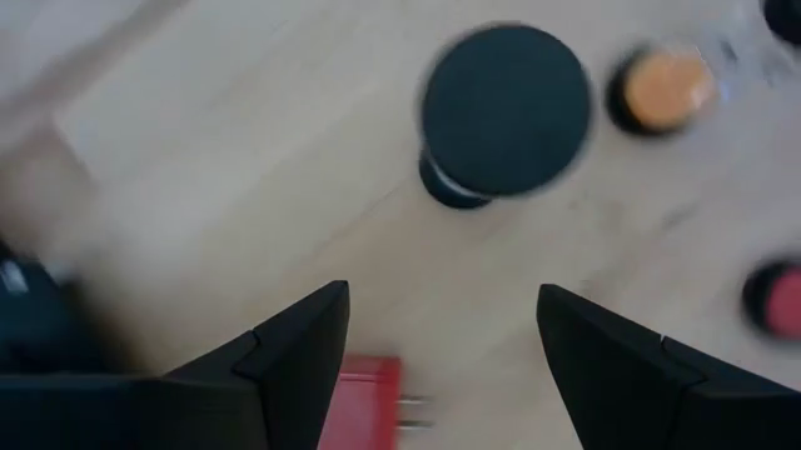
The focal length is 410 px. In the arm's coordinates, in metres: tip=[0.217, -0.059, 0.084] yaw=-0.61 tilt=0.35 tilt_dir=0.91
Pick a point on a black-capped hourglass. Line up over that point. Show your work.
Black-capped hourglass: pixel (503, 106)
Spot straight below the gripper: (421, 267)
Offset right in the image ≈ 0.016 m
Offset up in the image ≈ 0.052 m
Image right, in the arm's axes = (cos(yaw), sin(yaw)) = (cos(-0.61), sin(-0.61)) = (0.820, -0.573)
Image up, in the arm's axes = (-sin(yaw), cos(yaw)) = (0.573, 0.820)
Move = offset right × image right + offset up × image up = 0.016 × (0.820, -0.573) + 0.052 × (0.573, 0.820) = (0.043, 0.033) m
New position = tip + move = (0.217, -0.059) + (0.043, 0.033) = (0.260, -0.026) m
Distance to move = √(0.043² + 0.033²) = 0.054 m
Lined up before the move (within 0.02 m)? 0.054 ≥ 0.02, so no
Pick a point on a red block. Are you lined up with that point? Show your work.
Red block: pixel (369, 399)
Spot straight below the gripper: (421, 267)
Offset right in the image ≈ -0.025 m
Offset up in the image ≈ -0.058 m
Image right, in the arm's axes = (cos(yaw), sin(yaw)) = (cos(-0.61), sin(-0.61)) = (0.820, -0.573)
Image up, in the arm's axes = (-sin(yaw), cos(yaw)) = (0.573, 0.820)
Move = offset right × image right + offset up × image up = -0.025 × (0.820, -0.573) + (-0.058) × (0.573, 0.820) = (-0.054, -0.033) m
New position = tip + move = (0.217, -0.059) + (-0.054, -0.033) = (0.163, -0.092) m
Distance to move = √((-0.054)² + (-0.033)²) = 0.063 m
Lined up (within 0.02 m)? 0.063 ≥ 0.02, so no
